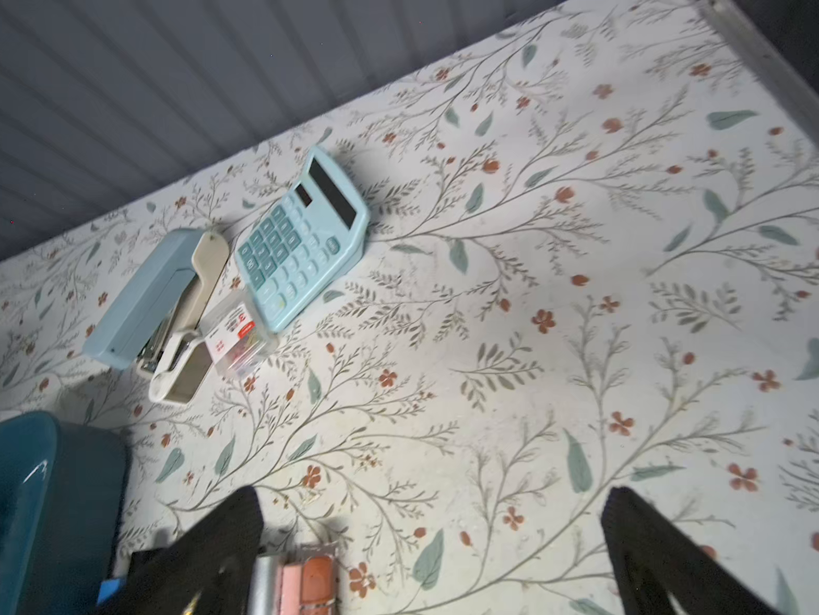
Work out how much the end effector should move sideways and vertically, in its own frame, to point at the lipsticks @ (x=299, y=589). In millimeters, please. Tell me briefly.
Go 93 mm left and 174 mm down.
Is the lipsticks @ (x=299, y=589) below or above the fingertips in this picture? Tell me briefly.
The lipsticks @ (x=299, y=589) appears below the fingertips in the picture.
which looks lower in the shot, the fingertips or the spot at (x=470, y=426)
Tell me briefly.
The fingertips are lower in the shot.
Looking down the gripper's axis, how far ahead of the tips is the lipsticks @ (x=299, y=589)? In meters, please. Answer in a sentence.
In the gripper's forward direction, the gap from the tips to the lipsticks @ (x=299, y=589) measures 0.068 m.
